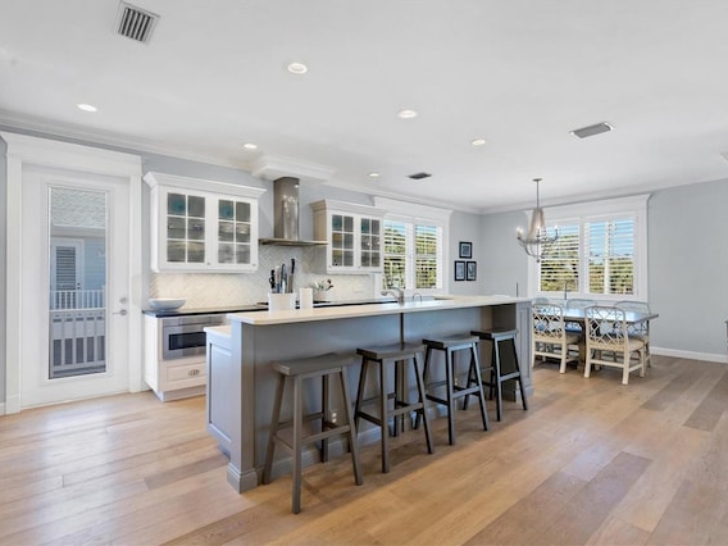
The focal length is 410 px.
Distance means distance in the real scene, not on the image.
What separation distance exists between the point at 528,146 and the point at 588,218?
3353 mm

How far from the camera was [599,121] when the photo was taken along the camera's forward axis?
3.72 metres

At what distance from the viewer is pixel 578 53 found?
2.59 meters

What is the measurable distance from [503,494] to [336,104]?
3066mm

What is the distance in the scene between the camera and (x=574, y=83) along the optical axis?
9.86 feet

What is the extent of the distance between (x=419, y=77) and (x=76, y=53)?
2.26 metres

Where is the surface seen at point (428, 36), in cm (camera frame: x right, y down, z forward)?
(39, -141, 244)

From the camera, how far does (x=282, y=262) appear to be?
5.54 metres

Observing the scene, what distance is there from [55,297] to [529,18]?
4614 mm

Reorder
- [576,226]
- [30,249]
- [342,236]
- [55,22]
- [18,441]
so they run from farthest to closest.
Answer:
1. [576,226]
2. [342,236]
3. [30,249]
4. [18,441]
5. [55,22]

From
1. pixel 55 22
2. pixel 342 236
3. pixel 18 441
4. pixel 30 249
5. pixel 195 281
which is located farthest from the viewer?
pixel 342 236

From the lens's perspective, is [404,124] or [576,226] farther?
[576,226]

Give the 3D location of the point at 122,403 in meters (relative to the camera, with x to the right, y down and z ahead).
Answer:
(-2.37, 1.28, 4.08)

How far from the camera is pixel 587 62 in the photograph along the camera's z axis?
2.70 meters

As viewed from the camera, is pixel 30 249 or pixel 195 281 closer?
pixel 30 249

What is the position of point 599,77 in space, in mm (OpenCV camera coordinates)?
(1684, -1398, 2909)

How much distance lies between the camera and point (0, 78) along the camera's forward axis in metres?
3.03

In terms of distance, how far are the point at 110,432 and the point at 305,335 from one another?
191 cm

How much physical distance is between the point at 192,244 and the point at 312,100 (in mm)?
2166

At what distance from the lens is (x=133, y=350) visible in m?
4.42

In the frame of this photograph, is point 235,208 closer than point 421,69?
No

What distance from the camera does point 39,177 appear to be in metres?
3.98

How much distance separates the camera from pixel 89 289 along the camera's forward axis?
4.22 m
